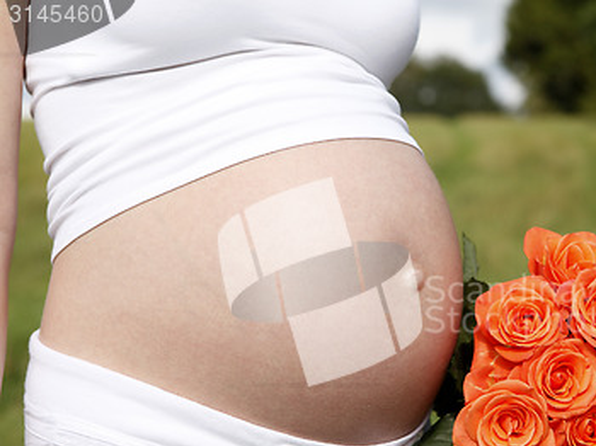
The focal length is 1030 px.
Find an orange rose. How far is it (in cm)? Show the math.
Location: (506, 429)
Opposite edges: (457, 417), (554, 441)
Apparent size = sqrt((554 - 457)^2 + (441 - 417)^2) = 100 px
True size: about 7.1 cm
Distance = focal length * true size / apparent size = 1030 * 7.1 / 100 = 73.1 cm
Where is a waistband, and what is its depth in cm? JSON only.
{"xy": [218, 436], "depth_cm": 69.8}
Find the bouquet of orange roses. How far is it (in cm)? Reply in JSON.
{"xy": [567, 378], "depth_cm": 74.7}
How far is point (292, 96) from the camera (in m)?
0.740
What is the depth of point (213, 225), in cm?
70.6
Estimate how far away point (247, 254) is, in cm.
71.0
